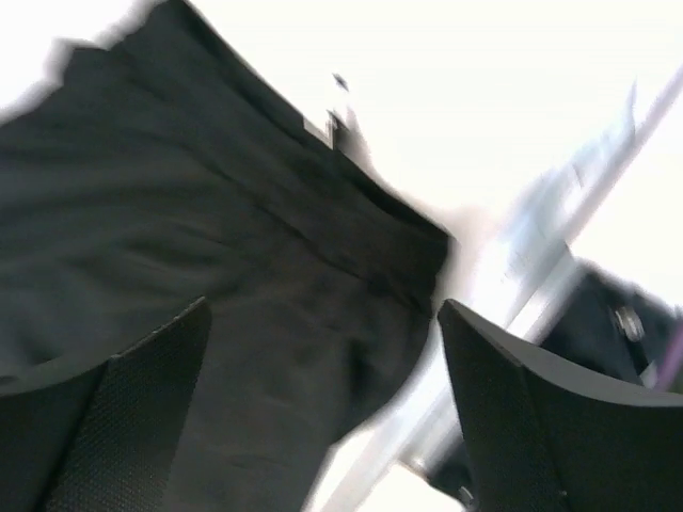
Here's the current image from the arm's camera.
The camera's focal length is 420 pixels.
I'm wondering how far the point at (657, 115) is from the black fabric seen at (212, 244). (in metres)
0.276 metres.
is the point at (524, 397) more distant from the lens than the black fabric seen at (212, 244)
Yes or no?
No.
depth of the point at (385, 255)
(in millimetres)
273 millimetres.
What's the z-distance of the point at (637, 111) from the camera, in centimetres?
21.8 centimetres.
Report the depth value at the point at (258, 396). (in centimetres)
32.9 centimetres.
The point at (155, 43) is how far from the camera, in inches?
10.1 inches.
